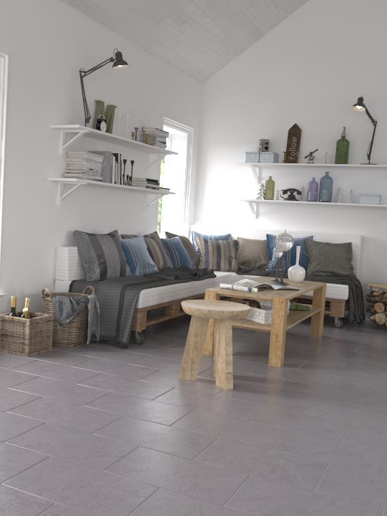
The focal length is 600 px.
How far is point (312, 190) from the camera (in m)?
6.53
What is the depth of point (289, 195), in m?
6.64
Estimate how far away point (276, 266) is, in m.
5.23
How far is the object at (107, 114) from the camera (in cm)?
529.8
